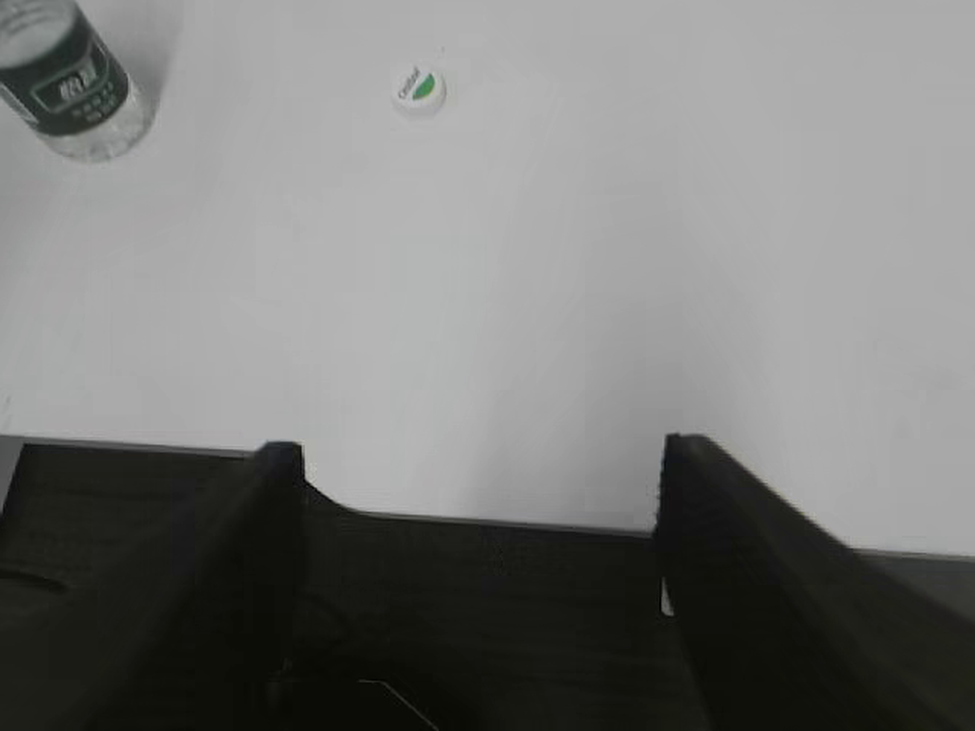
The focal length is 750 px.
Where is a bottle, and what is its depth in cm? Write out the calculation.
Location: (69, 86)
Edges: (16, 113), (104, 44)
Span in pixels = √((104 - 16)² + (113 - 44)²) = 112 px
True span ≈ 5.7 cm
Distance from the camera = focal length × true span / span in pixels = 750 × 5.7 / 112 = 38.2 cm
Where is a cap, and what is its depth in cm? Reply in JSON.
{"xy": [419, 89], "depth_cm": 42.8}
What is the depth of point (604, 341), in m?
0.372
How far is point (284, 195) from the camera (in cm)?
41.0
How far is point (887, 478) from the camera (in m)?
0.344
